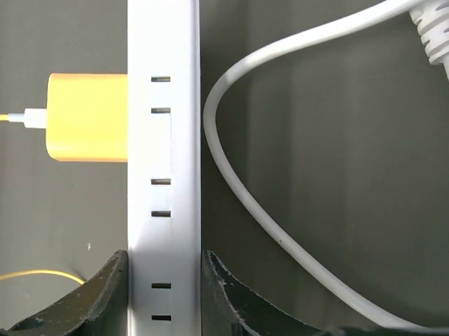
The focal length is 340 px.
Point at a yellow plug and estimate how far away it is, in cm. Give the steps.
Position in the image: (86, 104)
Opposite edges: (86, 74), (86, 161)
Span in the image = 161 - 74 = 87 px
Real span: about 4.3 cm
Depth = focal length * real span / span in the image = 340 * 4.3 / 87 = 16.8 cm
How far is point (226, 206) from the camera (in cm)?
19.3
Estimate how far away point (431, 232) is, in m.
0.13
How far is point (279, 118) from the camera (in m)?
0.17
